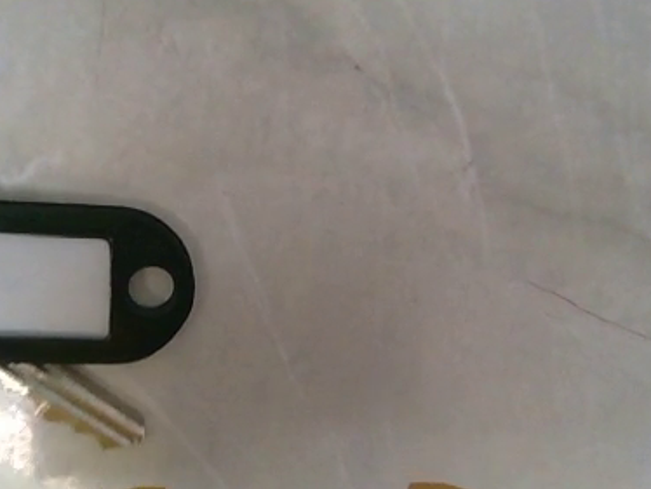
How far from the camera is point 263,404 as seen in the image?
103mm

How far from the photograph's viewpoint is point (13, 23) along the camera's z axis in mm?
82

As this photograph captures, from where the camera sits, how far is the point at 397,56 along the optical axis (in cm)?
9.3

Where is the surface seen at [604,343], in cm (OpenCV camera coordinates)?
(4.5, 1.6, 11.2)

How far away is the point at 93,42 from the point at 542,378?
84 millimetres

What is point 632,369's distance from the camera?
0.376ft

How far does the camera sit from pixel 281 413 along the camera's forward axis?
0.341 ft

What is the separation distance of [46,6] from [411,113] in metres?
0.049

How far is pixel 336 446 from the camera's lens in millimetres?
108

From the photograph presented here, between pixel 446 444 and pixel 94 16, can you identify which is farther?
pixel 446 444

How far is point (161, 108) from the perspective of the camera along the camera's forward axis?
0.088 meters

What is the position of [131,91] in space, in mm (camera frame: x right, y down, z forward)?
(-25, -20, 87)

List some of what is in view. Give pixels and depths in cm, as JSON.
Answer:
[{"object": "small metal key", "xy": [77, 409], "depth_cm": 9.7}]

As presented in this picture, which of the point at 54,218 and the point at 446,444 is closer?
the point at 54,218

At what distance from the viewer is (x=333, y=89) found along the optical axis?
0.303 ft

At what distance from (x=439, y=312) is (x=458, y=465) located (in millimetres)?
28

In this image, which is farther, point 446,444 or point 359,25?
point 446,444

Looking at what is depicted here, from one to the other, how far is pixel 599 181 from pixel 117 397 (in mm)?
78
